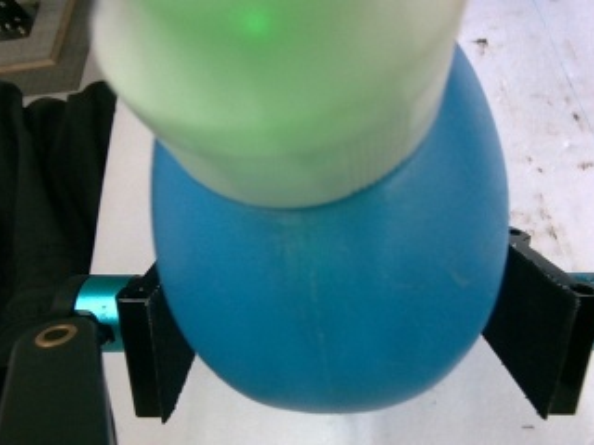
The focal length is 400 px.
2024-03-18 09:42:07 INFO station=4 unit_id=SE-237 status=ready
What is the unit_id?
SE-237
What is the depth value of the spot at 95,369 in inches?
Approximately 2.4 inches.
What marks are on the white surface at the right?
Small dark specks and smudges
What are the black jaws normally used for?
Gripping objects
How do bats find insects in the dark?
Many bats use echolocation, making calls and listening for the echoes.
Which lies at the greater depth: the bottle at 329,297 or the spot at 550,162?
The spot at 550,162.
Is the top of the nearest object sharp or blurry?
Blurry
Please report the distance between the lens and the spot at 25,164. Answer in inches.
Approximately 10.4 inches.
